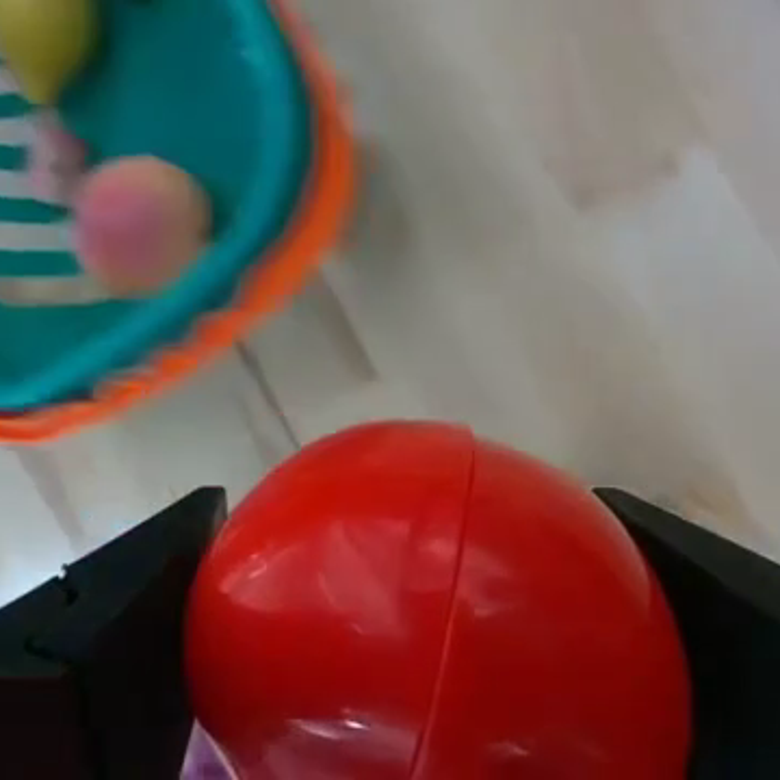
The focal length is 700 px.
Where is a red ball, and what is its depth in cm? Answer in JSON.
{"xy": [434, 635], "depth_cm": 6.7}
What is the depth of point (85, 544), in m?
0.353
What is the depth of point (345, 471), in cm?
7.9
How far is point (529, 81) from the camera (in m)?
0.257
